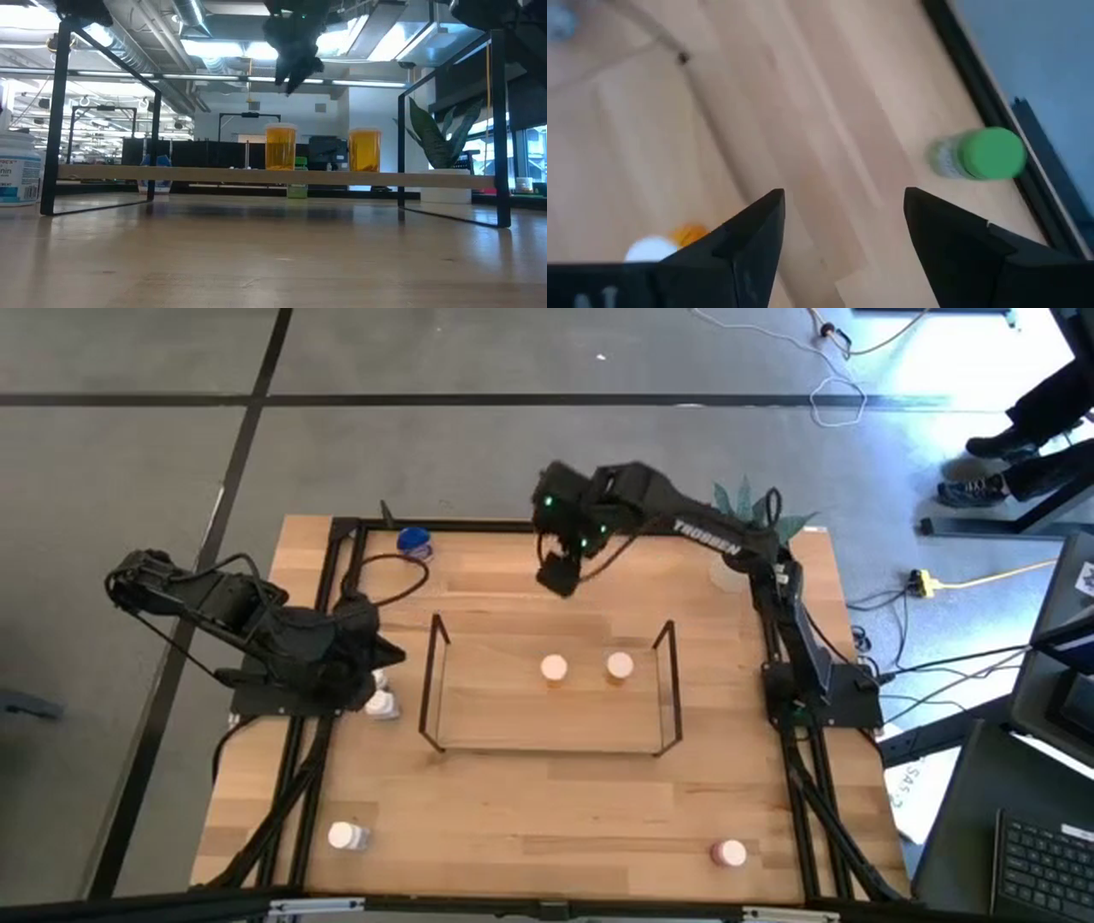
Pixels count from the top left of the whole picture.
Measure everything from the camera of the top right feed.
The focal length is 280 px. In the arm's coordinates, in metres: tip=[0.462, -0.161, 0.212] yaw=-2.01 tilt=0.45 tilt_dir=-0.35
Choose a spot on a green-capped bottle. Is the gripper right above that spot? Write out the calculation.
Green-capped bottle: at (979, 155)
Going straight down, the gripper lands at: (838, 186)
Error right in the image ≈ 0.115 m
Error up in the image ≈ 0.028 m
Image right, in the arm's axes = (cos(yaw), sin(yaw)) = (cos(-2.01), sin(-2.01)) = (-0.425, -0.905)
Image up, in the arm's axes = (-sin(yaw), cos(yaw)) = (0.905, -0.425)
Move = error right · image right + error up · image up = 0.115 · (-0.425, -0.905) + 0.028 · (0.905, -0.425) = (-0.024, -0.116) m
New position = tip + move = (0.462, -0.161) + (-0.024, -0.116) = (0.438, -0.277) m
Length of the move = √((-0.024)² + (-0.116)²) = 0.118 m
Lined up (within 0.02 m)? 0.118 ≥ 0.02, so no
